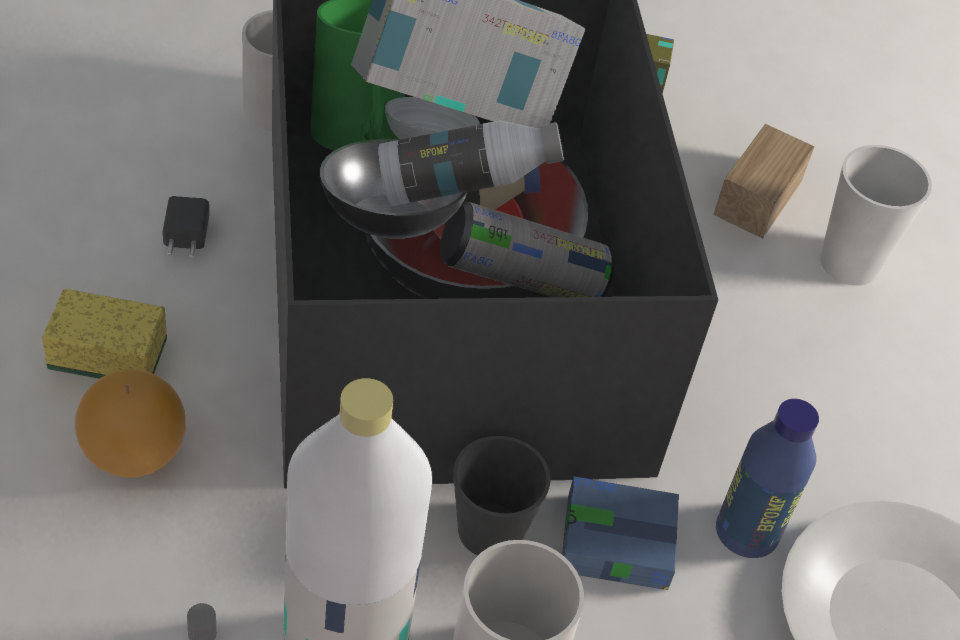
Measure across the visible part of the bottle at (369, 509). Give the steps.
Real size ~ 8.4 cm
Endpoints: (287, 507), (427, 511)
Size in pixels = sqrt((427 - 287)**2 + (511 - 507)**2) = 140 px
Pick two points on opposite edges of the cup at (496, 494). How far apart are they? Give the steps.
Real size ~ 7.2 cm
Endpoints: (455, 498), (548, 490)
Size in pixels = sqrt((548 - 455)**2 + (498 - 490)**2) = 93 px
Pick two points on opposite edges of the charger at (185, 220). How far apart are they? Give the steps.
Real size ~ 4.6 cm
Endpoints: (182, 247), (189, 197)
Size in pixels = sqrt((189 - 182)**2 + (247 - 197)**2) = 50 px
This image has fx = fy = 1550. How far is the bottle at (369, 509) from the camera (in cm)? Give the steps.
Distance = focal length * real size / size in pixels = 1550 * 8.4 / 140 = 93.0 cm
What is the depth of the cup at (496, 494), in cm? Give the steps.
Distance = focal length * real size / size in pixels = 1550 * 7.2 / 93 = 120.0 cm
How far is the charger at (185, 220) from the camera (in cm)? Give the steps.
Distance = focal length * real size / size in pixels = 1550 * 4.6 / 50 = 142.6 cm
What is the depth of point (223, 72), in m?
1.51
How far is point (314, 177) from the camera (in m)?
1.43
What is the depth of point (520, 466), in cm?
118.3
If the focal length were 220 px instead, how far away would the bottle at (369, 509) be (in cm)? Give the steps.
Distance = focal length * real size / size in pixels = 220 * 8.4 / 140 = 13.2 cm
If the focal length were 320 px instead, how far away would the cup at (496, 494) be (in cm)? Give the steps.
Distance = focal length * real size / size in pixels = 320 * 7.2 / 93 = 24.8 cm
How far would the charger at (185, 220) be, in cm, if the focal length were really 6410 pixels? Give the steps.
Distance = focal length * real size / size in pixels = 6410 * 4.6 / 50 = 589.7 cm
